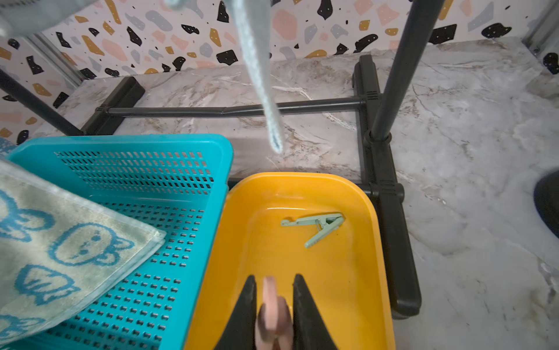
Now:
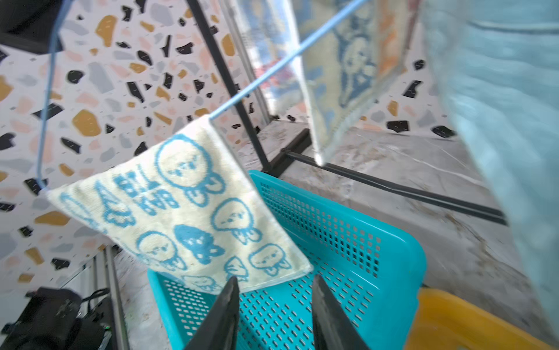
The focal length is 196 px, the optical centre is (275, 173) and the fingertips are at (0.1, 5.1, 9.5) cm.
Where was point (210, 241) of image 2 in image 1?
out of view
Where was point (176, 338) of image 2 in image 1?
out of view
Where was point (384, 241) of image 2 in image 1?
[204, 152]
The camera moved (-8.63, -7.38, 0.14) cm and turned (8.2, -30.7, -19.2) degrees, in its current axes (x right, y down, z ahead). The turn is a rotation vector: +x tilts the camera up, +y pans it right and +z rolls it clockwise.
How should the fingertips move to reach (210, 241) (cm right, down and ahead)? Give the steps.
Match in image 1: out of view, so can't triangulate
Depth ~ 22.7 cm
Right of the camera ~ -7.6 cm
Down from the camera ~ 7.3 cm
Offset = (right, down, depth) - fingertips = (-7.6, 7.3, 22.7) - (0.1, 5.1, 9.5) = (-7.7, 2.2, 13.2) cm
Between the fingers? no
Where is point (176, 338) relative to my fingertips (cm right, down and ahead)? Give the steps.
Match in image 1: out of view, so can't triangulate
Depth ~ 23.6 cm
Right of the camera ~ -11.9 cm
Down from the camera ~ 18.5 cm
Offset = (right, down, depth) - fingertips = (-11.9, 18.5, 23.6) - (0.1, 5.1, 9.5) = (-12.0, 13.4, 14.1) cm
Between the fingers? no
